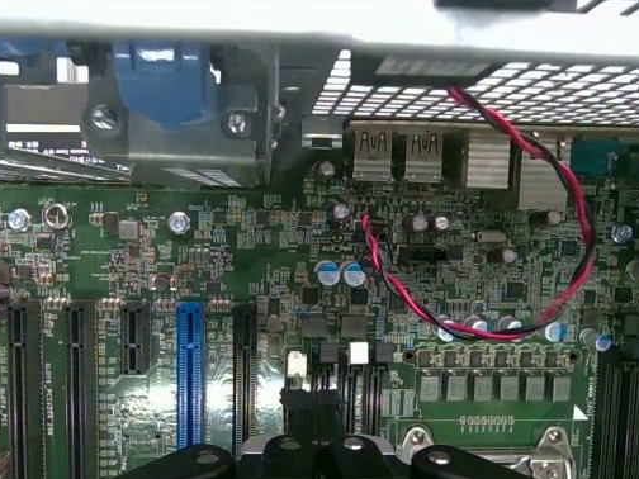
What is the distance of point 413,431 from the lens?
0.647ft

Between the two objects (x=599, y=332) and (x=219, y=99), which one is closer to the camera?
(x=219, y=99)

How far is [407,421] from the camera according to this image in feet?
0.650

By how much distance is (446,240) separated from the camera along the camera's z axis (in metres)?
0.195

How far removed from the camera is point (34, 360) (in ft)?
0.586

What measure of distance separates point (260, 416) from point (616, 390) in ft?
0.468

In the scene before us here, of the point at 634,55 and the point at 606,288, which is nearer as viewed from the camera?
the point at 634,55

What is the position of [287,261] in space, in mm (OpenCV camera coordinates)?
(-12, 8, 190)

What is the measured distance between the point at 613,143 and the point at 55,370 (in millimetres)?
224

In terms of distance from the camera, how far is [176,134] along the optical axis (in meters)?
0.077

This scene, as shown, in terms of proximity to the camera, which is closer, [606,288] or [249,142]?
[249,142]

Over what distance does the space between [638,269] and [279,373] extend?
0.147 m

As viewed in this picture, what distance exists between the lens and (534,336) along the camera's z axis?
201 mm

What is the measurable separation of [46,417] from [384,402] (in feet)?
0.430

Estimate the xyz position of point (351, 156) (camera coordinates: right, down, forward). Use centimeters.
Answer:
(1.1, -2.9, 17.8)

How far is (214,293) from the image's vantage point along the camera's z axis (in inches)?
7.34

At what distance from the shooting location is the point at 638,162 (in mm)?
191

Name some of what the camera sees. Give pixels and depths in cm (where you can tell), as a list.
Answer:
- red-and-black wire (552, 311)
- motherboard (266, 266): 18.9 cm
